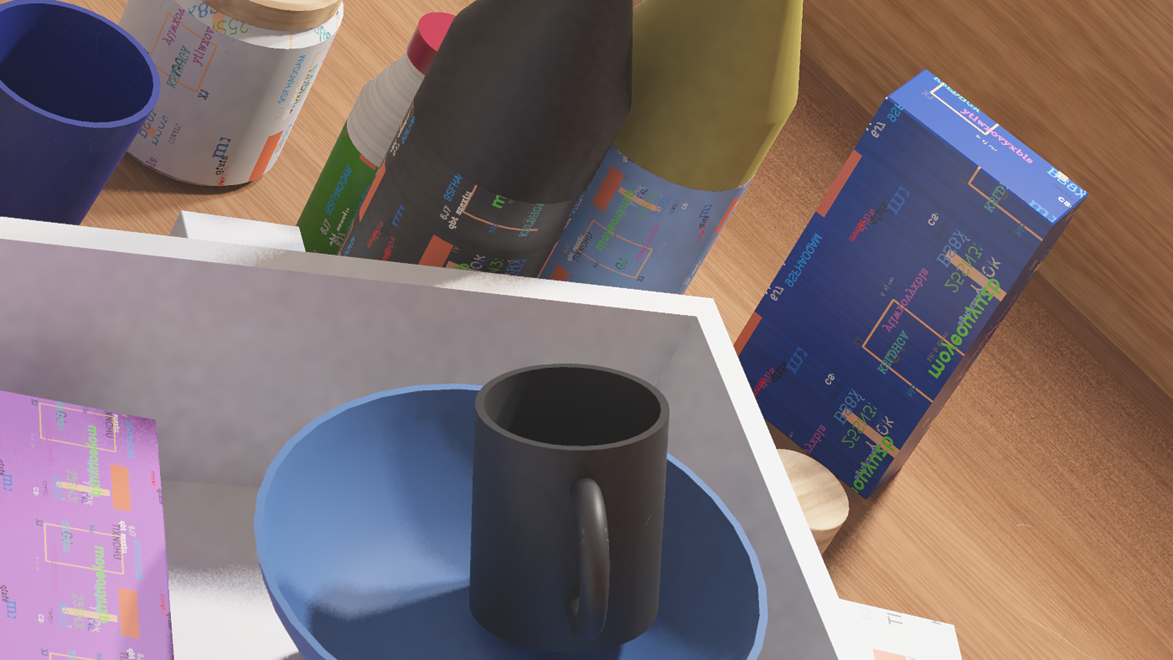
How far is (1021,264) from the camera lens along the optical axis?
1345 mm

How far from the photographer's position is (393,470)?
3.874ft

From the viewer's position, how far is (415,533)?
3.874 ft

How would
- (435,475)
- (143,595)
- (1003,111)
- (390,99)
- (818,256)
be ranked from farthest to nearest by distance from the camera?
(1003,111)
(818,256)
(390,99)
(435,475)
(143,595)

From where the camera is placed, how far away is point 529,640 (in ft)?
3.703

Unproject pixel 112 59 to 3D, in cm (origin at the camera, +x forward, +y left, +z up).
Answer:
(130.6, 19.1, 10.9)

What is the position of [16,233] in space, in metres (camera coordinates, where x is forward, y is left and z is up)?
(1.145, 0.202, 0.034)

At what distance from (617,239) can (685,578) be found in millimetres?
181

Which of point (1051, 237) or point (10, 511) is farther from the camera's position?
point (1051, 237)

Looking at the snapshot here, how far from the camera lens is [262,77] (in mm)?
1357

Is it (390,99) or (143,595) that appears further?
(390,99)

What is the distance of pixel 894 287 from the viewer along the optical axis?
54.42 inches

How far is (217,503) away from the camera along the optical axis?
4.134ft

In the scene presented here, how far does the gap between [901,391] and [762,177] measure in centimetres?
21.4

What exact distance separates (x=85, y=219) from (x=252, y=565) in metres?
0.193

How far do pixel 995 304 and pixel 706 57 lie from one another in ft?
0.626

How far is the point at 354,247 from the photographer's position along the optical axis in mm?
1277
